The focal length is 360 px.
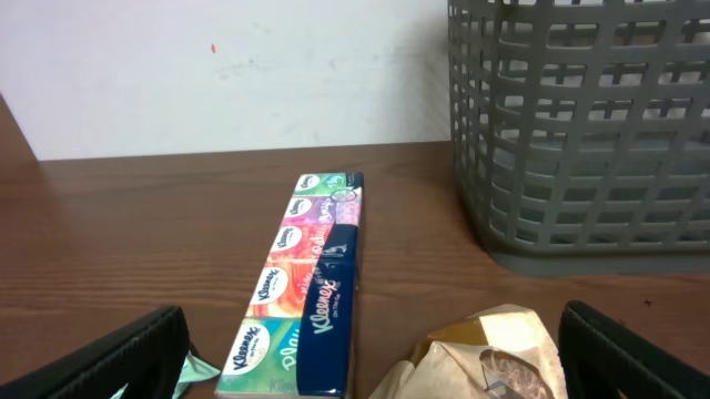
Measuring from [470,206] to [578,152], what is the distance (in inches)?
5.96

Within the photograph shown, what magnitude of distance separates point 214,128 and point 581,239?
0.546 meters

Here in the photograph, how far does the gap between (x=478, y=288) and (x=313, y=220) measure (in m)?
0.163

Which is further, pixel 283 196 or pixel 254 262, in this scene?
pixel 283 196

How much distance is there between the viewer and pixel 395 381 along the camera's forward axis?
21.5 centimetres

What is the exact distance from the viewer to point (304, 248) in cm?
30.0

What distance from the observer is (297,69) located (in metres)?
0.552

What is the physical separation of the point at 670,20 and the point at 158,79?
61.4 cm

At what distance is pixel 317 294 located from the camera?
0.838ft

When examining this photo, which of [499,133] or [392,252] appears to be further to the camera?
[392,252]

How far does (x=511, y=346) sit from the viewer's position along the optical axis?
0.250 metres

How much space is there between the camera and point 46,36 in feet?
1.731

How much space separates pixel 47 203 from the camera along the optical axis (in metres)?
0.498

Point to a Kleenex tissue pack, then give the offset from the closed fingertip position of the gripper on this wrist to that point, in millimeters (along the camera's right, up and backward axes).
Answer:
[305,289], offset (-37, -31, -165)

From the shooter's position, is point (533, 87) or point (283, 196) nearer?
point (533, 87)

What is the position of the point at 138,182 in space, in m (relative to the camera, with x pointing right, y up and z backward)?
(-0.331, 0.027, -0.537)

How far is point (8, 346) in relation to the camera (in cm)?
29.5

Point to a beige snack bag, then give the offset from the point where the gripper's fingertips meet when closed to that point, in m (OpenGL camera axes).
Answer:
[482,355], offset (0.071, -0.055, -0.109)

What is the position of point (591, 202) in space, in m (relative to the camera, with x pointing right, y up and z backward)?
(0.177, -0.002, -0.271)
